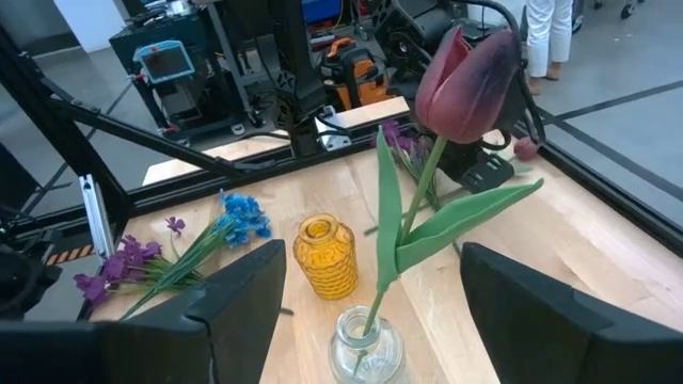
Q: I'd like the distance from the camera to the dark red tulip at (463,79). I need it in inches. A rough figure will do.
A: 5 inches
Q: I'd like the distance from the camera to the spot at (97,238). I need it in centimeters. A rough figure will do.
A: 56 centimeters
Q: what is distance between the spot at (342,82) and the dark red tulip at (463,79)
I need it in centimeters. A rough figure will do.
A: 199 centimeters
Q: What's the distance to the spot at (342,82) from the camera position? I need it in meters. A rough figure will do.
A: 2.02 meters
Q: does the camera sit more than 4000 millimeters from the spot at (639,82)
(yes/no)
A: no
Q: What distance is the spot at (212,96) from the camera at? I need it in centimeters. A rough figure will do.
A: 275 centimeters
